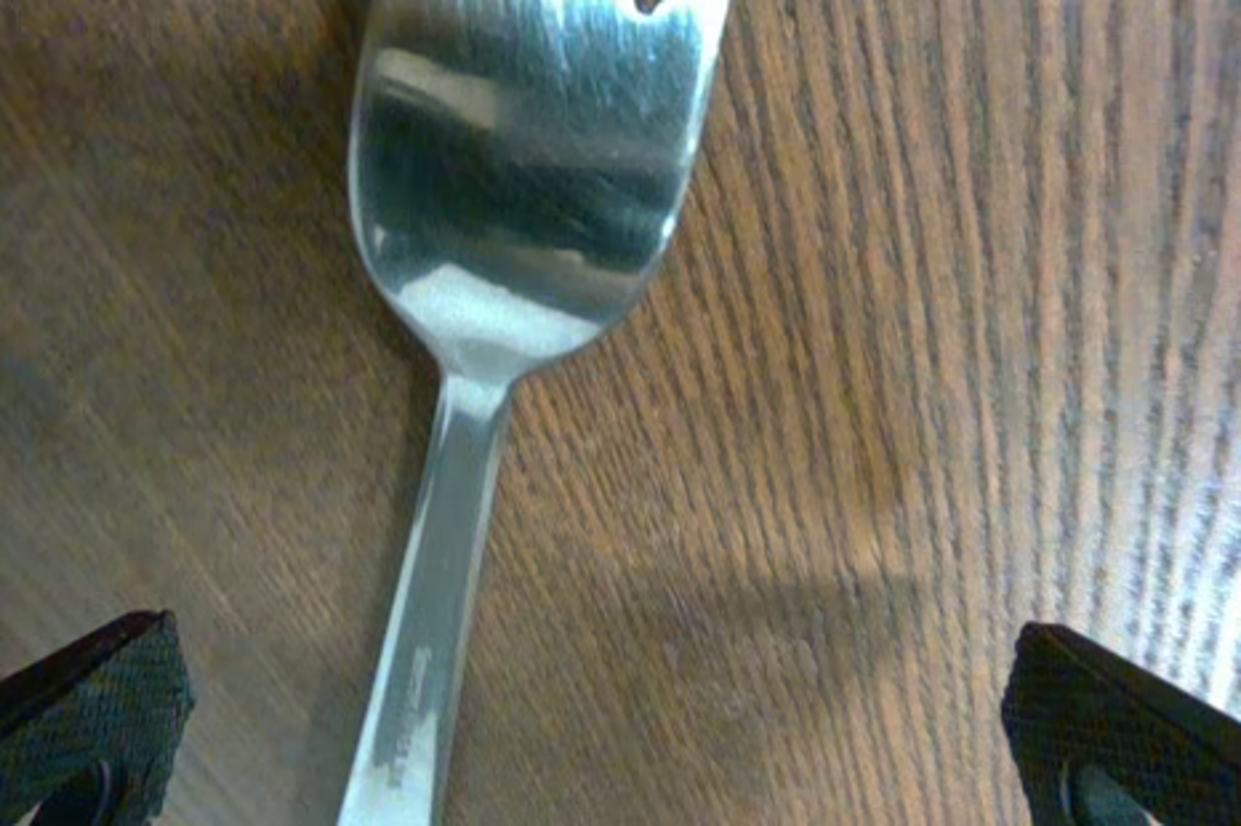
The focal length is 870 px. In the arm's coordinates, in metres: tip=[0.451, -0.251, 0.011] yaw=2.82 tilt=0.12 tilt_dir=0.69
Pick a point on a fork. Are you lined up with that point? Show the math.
Fork: at (533, 83)
Going straight down, the gripper lands at: (596, 555)
Offset right in the picture ≈ -0.005 m
Offset up in the picture ≈ 0.060 m
Picture right, in the arm's axes = (cos(yaw), sin(yaw)) = (cos(2.82), sin(2.82)) = (-0.949, 0.316)
Picture up, in the arm's axes = (-sin(yaw), cos(yaw)) = (-0.316, -0.949)
Move = offset right × picture right + offset up × picture up = -0.005 × (-0.949, 0.316) + 0.060 × (-0.316, -0.949) = (-0.014, -0.059) m
New position = tip + move = (0.451, -0.251) + (-0.014, -0.059) = (0.437, -0.310) m
Distance to move = √((-0.014)² + (-0.059)²) = 0.061 m
Lined up (within 0.02 m)? 0.061 ≥ 0.02, so no
